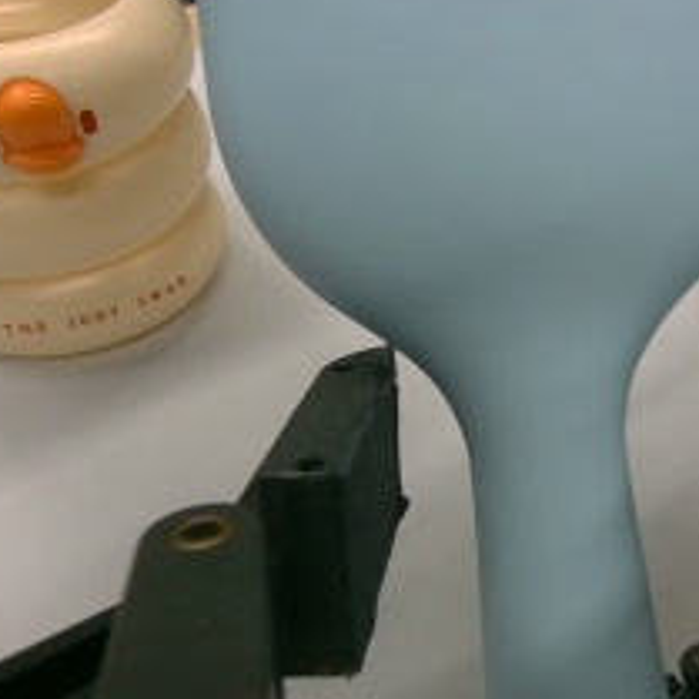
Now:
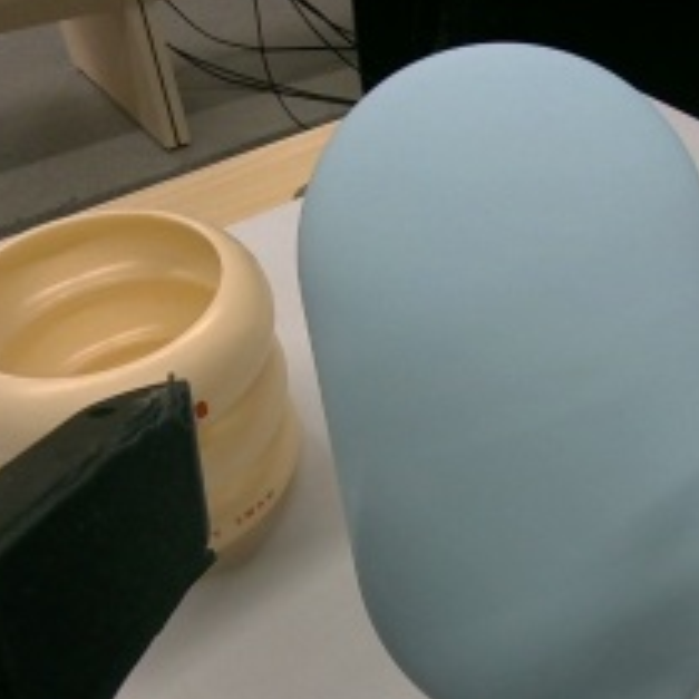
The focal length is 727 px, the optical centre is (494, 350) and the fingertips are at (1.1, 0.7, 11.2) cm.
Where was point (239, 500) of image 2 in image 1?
[143, 278]
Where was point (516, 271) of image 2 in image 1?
out of view
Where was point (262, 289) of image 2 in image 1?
[182, 23]
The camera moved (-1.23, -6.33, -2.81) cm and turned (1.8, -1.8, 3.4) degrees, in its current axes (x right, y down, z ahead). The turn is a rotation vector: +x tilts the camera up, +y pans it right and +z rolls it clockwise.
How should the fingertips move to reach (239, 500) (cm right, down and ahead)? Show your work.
Match in image 1: (143, 278)
Lens distortion: small
With the camera's turn undone = (143, 278) rotated by (-1.8, 1.8, -3.4) degrees = (169, 322)
Parallax in y = 322 − 500 = -178 px
Pixels from centre = 322 − 350 = -28 px
Depth = (focal length × move down − pixels from centre × move ahead) ÷ parallax = (727 × (-6.33) − (-28) × (-2.81)) ÷ (-178) = (-4601.91 − 78.68) ÷ (-178) = -4680.59 ÷ (-178) = 26.3 cm
Right of the camera = (x − centre x) × depth ÷ focal length = (239 − 494) × 26.3 ÷ 727 = -9.2 cm
Down from the camera = (y − centre y) × depth ÷ focal length = (500 − 350) × 26.3 ÷ 727 = 5.4 cm
Offset = (right, down, depth) − fingertips = (-9.2, 5.4, 26.3) − (1.1, 0.7, 11.2) = (-10.3, 4.7, 15.1) cm
Would closing now pinch that exact spot? no
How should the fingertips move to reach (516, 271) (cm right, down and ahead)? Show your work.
Match in image 1: out of view, so can't triangulate
Estimated depth ≈ 11.2 cm
Right of the camera = (x − centre x) × depth ÷ focal length = (516 − 494) × 11.2 ÷ 727 = 0.3 cm
Down from the camera = (y − centre y) × depth ÷ focal length = (271 − 350) × 11.2 ÷ 727 = -1.2 cm
Offset = (right, down, depth) − fingertips = (0.3, -1.2, 11.2) − (1.1, 0.7, 11.2) = (-0.8, -1.9, 0.0) cm
Would closing now pinch that exact spot? maybe
